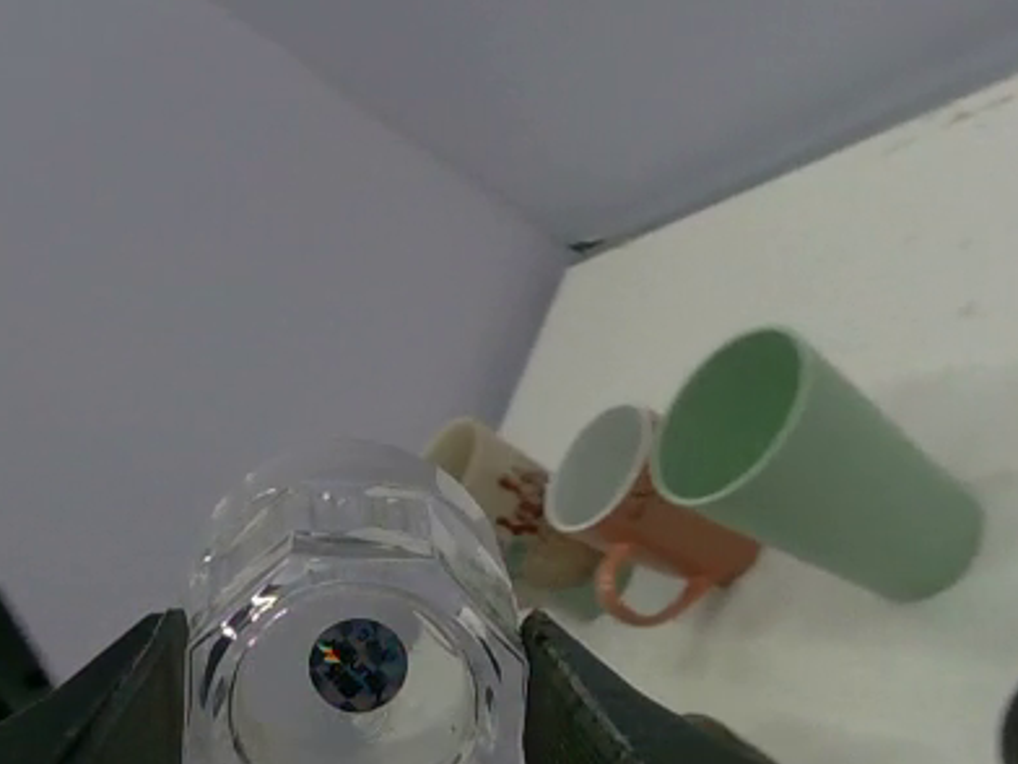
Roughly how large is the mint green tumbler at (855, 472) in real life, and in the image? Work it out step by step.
Real size ≈ 14.3 cm
Endpoints: (678, 393), (981, 529)
Apparent size = √((981 − 678)² + (529 − 393)²) = 332 px
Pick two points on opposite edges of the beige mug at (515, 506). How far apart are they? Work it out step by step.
Real size ≈ 12.8 cm
Endpoints: (455, 422), (573, 587)
Apparent size = √((573 − 455)² + (587 − 422)²) = 203 px
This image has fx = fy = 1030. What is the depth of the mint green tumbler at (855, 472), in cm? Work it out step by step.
Distance from the camera = focal length × real size ÷ apparent size = 1030 × 14.3 ÷ 332 = 44.4 cm
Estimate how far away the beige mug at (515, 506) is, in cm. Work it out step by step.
Distance from the camera = focal length × real size ÷ apparent size = 1030 × 12.8 ÷ 203 = 64.9 cm
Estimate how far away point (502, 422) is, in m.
0.992
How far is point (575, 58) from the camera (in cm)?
77.3
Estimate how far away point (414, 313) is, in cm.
96.3
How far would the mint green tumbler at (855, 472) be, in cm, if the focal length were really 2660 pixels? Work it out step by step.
Distance from the camera = focal length × real size ÷ apparent size = 2660 × 14.3 ÷ 332 = 114.6 cm
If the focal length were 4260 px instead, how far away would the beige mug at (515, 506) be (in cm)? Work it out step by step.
Distance from the camera = focal length × real size ÷ apparent size = 4260 × 12.8 ÷ 203 = 268.6 cm
